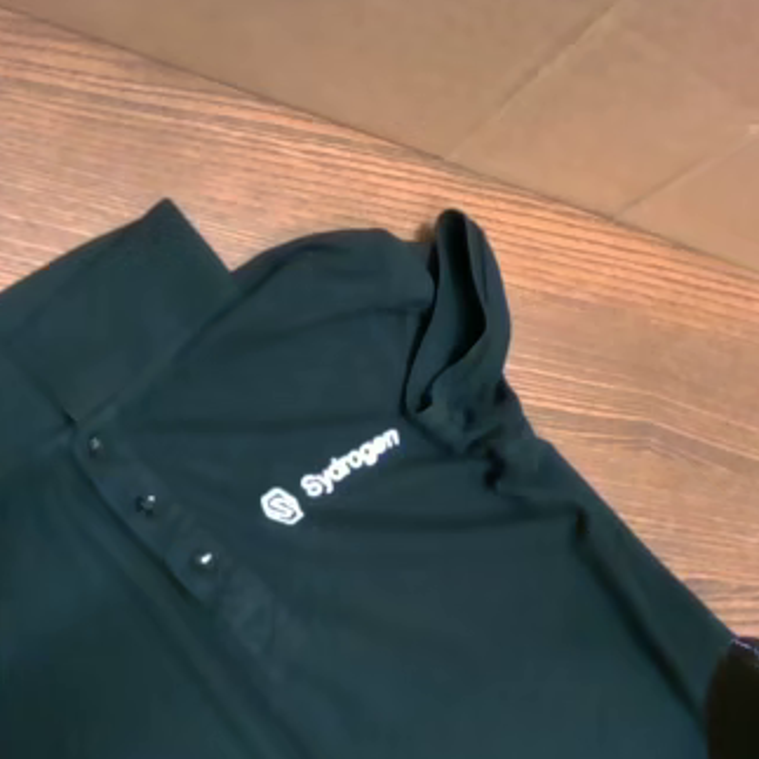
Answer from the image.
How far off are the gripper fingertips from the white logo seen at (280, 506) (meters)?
0.312 meters away.
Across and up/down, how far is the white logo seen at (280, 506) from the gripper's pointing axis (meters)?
Shift 0.038 meters left and 0.158 meters down.
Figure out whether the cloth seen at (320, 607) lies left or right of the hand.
Left, I think.
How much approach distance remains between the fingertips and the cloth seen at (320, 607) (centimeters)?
Roughly 24.0 centimeters ahead of the tips.
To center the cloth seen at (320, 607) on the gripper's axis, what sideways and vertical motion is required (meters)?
It's 0.017 meters left and 0.204 meters down.
